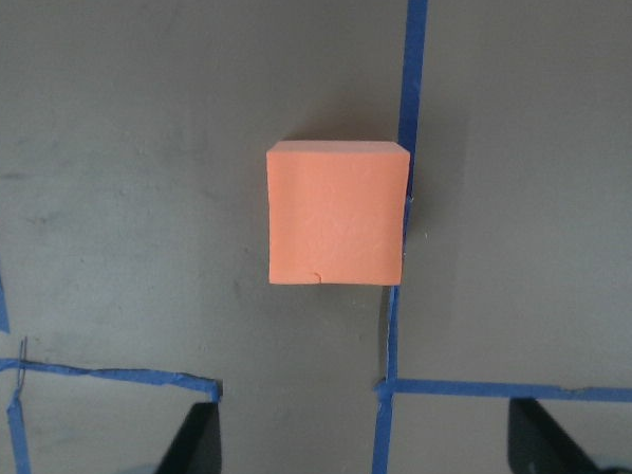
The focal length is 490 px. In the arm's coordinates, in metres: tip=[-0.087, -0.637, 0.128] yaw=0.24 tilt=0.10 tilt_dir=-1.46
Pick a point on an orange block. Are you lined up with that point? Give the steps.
Orange block: pixel (335, 192)
Spot straight below the gripper: (349, 288)
Error right in the picture ≈ -0.007 m
Error up in the picture ≈ 0.065 m
Picture right, in the arm's axes = (cos(yaw), sin(yaw)) = (cos(0.24), sin(0.24)) = (0.971, 0.238)
Picture up, in the arm's axes = (-sin(yaw), cos(yaw)) = (-0.238, 0.971)
Move = error right · picture right + error up · picture up = -0.007 · (0.971, 0.238) + 0.065 · (-0.238, 0.971) = (-0.022, 0.061) m
Goal = tip + move = (-0.087, -0.637) + (-0.022, 0.061) = (-0.109, -0.576) m
Distance to move = √((-0.022)² + 0.061²) = 0.065 m
Lined up (within 0.02 m)? 0.065 ≥ 0.02, so no
